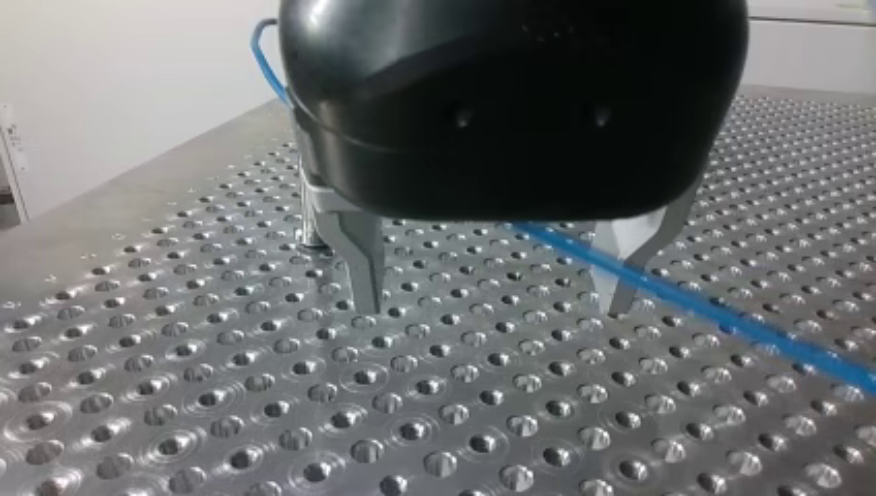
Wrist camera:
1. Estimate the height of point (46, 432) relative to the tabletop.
Its height is 0.0 centimetres.
